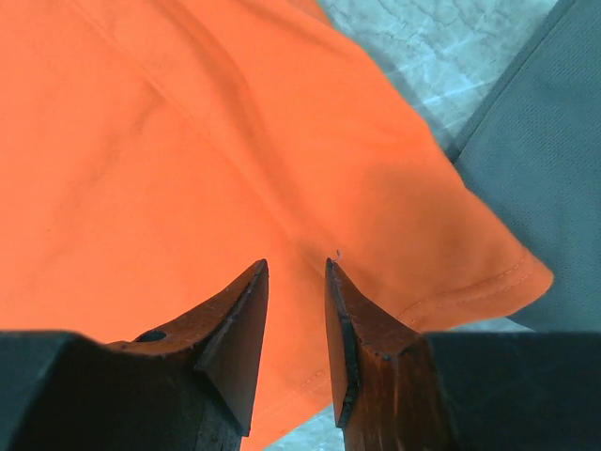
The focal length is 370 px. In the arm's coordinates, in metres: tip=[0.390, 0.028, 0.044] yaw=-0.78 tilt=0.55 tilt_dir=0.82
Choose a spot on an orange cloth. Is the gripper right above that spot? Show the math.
Orange cloth: at (189, 140)
Spot straight below the gripper: (298, 244)
Offset right in the image ≈ -0.049 m
Offset up in the image ≈ 0.048 m
Image right, in the arm's axes = (cos(yaw), sin(yaw)) = (cos(-0.78), sin(-0.78)) = (0.711, -0.703)
Image up, in the arm's axes = (-sin(yaw), cos(yaw)) = (0.703, 0.711)
Move = offset right × image right + offset up × image up = -0.049 × (0.711, -0.703) + 0.048 × (0.703, 0.711) = (-0.001, 0.069) m
New position = tip + move = (0.390, 0.028) + (-0.001, 0.069) = (0.389, 0.097) m
Distance to move = √((-0.001)² + 0.069²) = 0.069 m
Lined up (within 0.02 m)? 0.069 ≥ 0.02, so no
